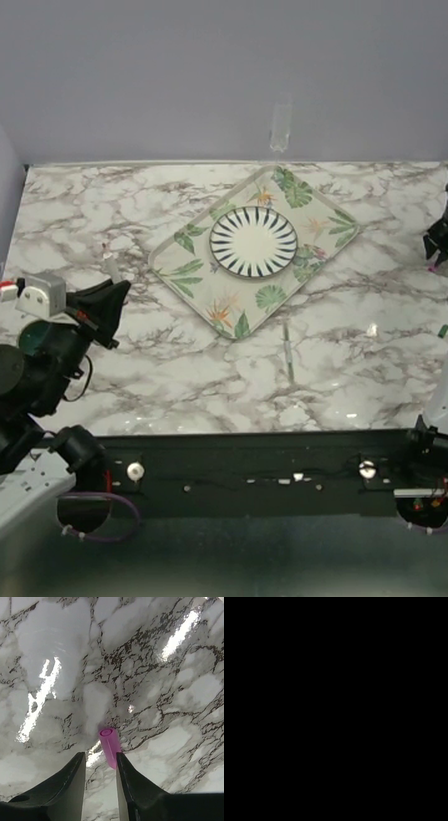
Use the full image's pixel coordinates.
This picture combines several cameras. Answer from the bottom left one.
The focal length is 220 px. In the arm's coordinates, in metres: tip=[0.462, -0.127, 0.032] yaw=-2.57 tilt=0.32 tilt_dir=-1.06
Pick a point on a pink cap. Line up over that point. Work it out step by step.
Pink cap: pixel (108, 743)
Going straight down, the gripper lands at: (100, 748)
Error right in the image ≈ 0.005 m
Error up in the image ≈ 0.006 m
Image right, in the arm's axes = (cos(yaw), sin(yaw)) = (cos(-2.57), sin(-2.57)) = (-0.841, -0.541)
Image up, in the arm's axes = (-sin(yaw), cos(yaw)) = (0.541, -0.841)
Move = error right * image right + error up * image up = 0.005 * (-0.841, -0.541) + 0.006 * (0.541, -0.841) = (-0.001, -0.008) m
Goal = tip + move = (0.462, -0.127) + (-0.001, -0.008) = (0.461, -0.135) m
Distance to move = sqrt((-0.001)^2 + (-0.008)^2) = 0.008 m
Lined up before moving (within 0.02 m)? 0.008 < 0.02, so yes
